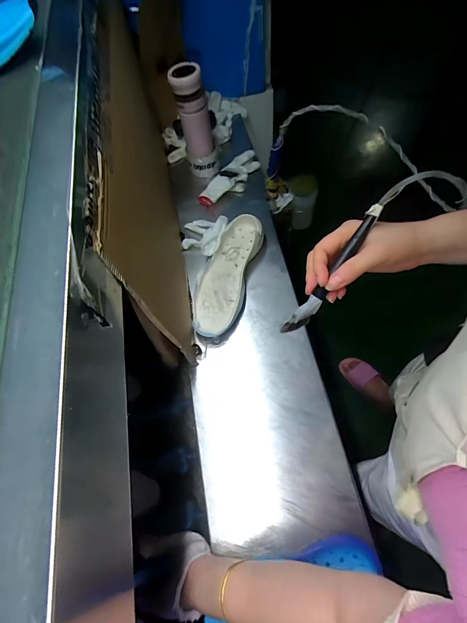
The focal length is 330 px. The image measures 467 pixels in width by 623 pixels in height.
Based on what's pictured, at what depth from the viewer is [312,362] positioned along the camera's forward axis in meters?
0.613

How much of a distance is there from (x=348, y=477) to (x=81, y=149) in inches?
22.10

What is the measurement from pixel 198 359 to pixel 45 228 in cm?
42.9

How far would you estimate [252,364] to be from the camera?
0.616 m

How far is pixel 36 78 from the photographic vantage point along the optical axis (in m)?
0.338

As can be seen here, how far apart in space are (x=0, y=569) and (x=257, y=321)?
0.540 metres

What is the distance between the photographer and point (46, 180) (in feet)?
0.851

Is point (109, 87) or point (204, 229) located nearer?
point (109, 87)

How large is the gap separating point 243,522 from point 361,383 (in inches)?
35.43

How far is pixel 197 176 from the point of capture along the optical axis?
0.850m

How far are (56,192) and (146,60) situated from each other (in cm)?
75.8

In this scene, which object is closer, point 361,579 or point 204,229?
point 361,579

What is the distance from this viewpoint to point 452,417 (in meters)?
0.235

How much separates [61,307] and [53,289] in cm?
1.5

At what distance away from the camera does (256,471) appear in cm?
54.6

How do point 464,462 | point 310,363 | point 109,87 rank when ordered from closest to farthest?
1. point 464,462
2. point 109,87
3. point 310,363

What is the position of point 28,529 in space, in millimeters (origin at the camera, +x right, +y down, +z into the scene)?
(-96, 101, 153)

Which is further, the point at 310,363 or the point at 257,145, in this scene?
the point at 257,145

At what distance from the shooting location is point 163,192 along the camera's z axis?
0.909 m

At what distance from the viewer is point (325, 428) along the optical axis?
0.554m

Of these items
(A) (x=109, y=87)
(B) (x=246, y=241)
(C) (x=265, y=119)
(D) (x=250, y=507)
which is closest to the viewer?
(A) (x=109, y=87)

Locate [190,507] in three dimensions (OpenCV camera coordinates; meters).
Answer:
(-0.074, 0.337, 0.565)

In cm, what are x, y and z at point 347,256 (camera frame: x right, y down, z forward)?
(11.9, -5.7, 34.5)
